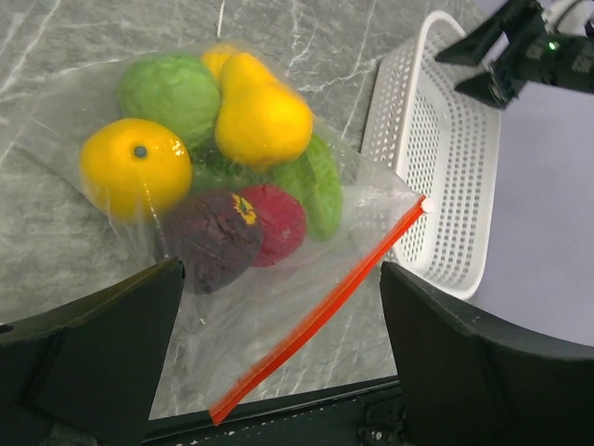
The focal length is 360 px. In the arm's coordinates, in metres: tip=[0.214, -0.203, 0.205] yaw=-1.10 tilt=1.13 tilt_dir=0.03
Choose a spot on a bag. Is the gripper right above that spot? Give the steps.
Bag: pixel (211, 167)
Going straight down, the gripper lands at: (128, 258)
Error right in the picture ≈ 0.026 m
Error up in the picture ≈ 0.065 m
Picture right, in the arm's axes = (cos(yaw), sin(yaw)) = (cos(-1.10), sin(-1.10)) = (0.454, -0.891)
Picture up, in the arm's axes = (-sin(yaw), cos(yaw)) = (0.891, 0.454)
Move = error right × picture right + error up × picture up = 0.026 × (0.454, -0.891) + 0.065 × (0.891, 0.454) = (0.070, 0.006) m
New position = tip + move = (0.214, -0.203) + (0.070, 0.006) = (0.284, -0.197) m
Length of the move = √(0.070² + 0.006²) = 0.070 m
Lined up (within 0.02 m)? 0.070 ≥ 0.02, so no
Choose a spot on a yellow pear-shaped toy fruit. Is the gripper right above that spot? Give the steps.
Yellow pear-shaped toy fruit: pixel (264, 121)
Going straight down, the gripper lands at: (128, 258)
Error right in the picture ≈ 0.048 m
Error up in the picture ≈ 0.094 m
Picture right, in the arm's axes = (cos(yaw), sin(yaw)) = (cos(-1.10), sin(-1.10)) = (0.454, -0.891)
Picture up, in the arm's axes = (-sin(yaw), cos(yaw)) = (0.891, 0.454)
Move = error right × picture right + error up × picture up = 0.048 × (0.454, -0.891) + 0.094 × (0.891, 0.454) = (0.106, 0.000) m
New position = tip + move = (0.214, -0.203) + (0.106, 0.000) = (0.320, -0.203) m
Length of the move = √(0.106² + 0.000²) = 0.106 m
Lined up (within 0.02 m)? 0.106 ≥ 0.02, so no
